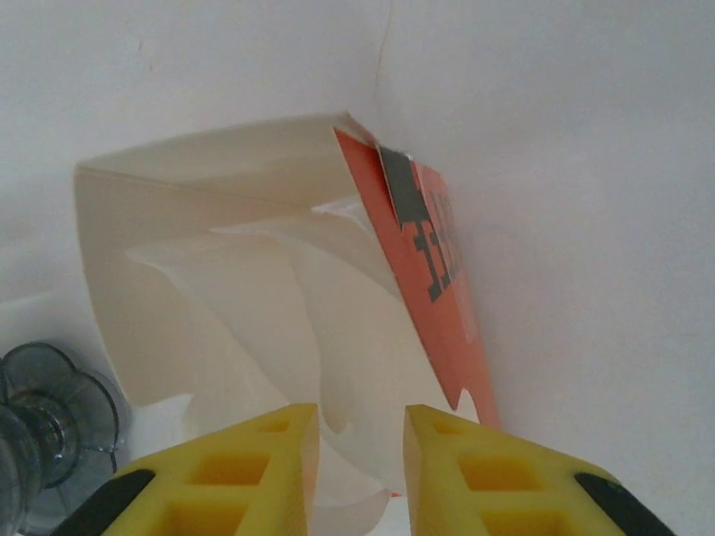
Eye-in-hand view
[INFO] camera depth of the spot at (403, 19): 18.8 cm.
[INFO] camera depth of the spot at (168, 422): 21.6 cm.
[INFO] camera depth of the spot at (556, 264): 18.0 cm.
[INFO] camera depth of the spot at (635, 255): 17.5 cm.
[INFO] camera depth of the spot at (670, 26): 17.0 cm.
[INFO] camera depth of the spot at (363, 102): 19.3 cm.
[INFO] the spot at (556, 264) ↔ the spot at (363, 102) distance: 10.8 cm.
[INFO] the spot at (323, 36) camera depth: 19.5 cm.
